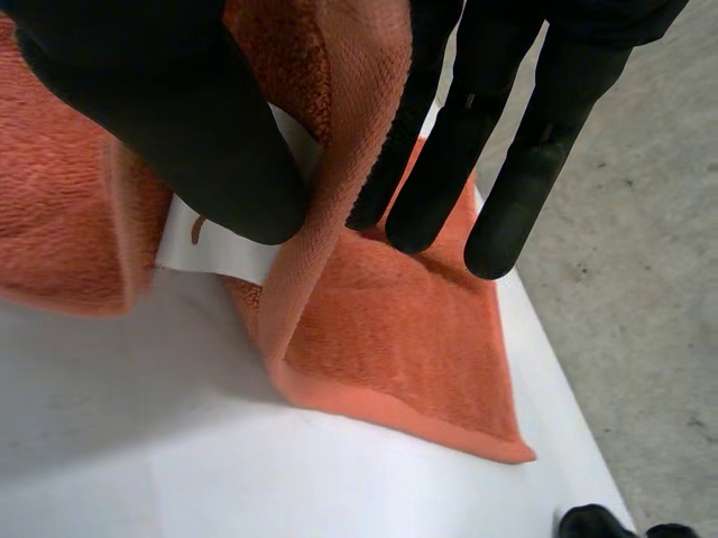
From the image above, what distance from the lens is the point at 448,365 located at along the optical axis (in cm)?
30.0

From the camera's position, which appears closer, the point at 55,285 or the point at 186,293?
the point at 55,285

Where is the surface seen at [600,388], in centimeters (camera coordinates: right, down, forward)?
(30.1, 15.1, 53.9)

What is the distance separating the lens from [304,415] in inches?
7.40

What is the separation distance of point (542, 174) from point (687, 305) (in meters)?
0.499

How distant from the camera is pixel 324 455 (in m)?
0.186

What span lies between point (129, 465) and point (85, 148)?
11.0cm

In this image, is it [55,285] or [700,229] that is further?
[700,229]

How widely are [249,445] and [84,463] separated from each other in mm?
56

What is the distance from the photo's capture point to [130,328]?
14.7 centimetres

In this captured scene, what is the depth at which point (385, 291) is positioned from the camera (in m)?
0.280

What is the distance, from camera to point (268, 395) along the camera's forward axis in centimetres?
17.8

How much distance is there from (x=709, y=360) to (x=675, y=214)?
0.166 meters

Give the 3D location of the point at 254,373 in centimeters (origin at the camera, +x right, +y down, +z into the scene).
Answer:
(-4.0, 4.3, 17.7)

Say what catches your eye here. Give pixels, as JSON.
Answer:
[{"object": "white label", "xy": [213, 240]}, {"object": "towel", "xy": [337, 136]}]

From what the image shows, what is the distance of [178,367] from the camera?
0.505ft

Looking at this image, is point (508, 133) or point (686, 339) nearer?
point (686, 339)

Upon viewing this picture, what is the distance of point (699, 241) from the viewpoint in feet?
1.607
